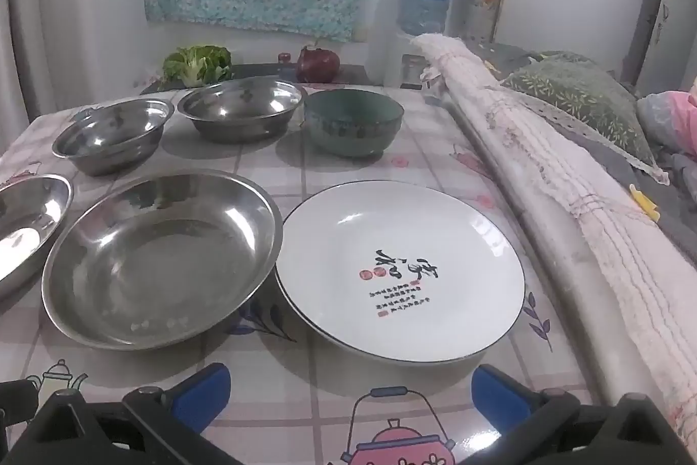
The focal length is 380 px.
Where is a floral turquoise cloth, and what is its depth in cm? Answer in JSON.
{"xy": [311, 2], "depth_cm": 167.4}
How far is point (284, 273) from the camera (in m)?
0.25
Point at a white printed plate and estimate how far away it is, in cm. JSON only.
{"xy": [395, 270], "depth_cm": 28.9}
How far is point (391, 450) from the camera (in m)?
0.20
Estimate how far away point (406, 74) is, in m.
1.81
